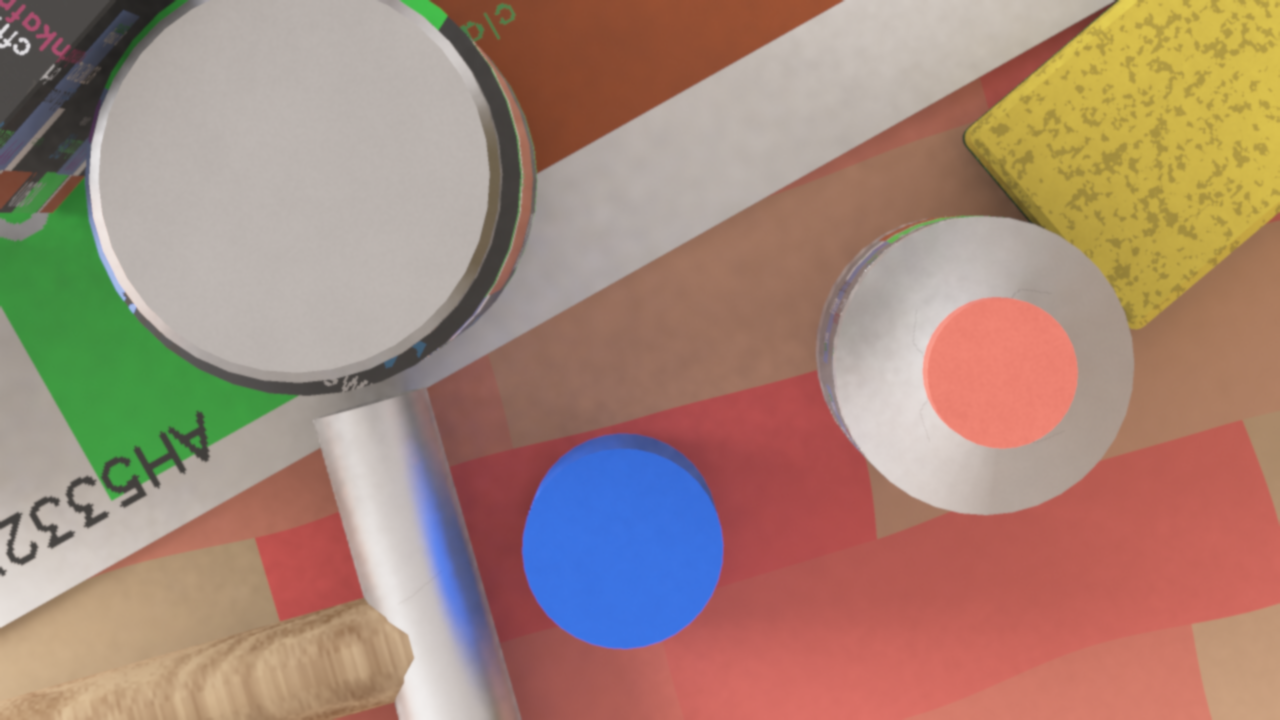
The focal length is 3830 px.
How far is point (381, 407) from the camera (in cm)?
86.3
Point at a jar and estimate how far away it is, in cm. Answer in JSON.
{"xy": [308, 187], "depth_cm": 73.8}
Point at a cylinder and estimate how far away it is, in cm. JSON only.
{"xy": [623, 542], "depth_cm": 83.3}
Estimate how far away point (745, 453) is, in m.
0.892
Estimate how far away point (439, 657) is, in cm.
86.5
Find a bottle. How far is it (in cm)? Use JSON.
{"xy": [976, 361], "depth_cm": 76.4}
